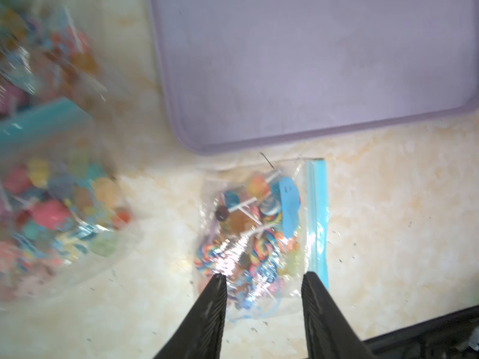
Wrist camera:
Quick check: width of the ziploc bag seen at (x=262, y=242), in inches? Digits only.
5.7
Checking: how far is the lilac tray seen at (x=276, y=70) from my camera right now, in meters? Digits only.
0.208
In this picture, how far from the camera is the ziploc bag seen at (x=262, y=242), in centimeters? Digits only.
21.6
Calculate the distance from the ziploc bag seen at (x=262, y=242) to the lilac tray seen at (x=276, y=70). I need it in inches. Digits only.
6.6
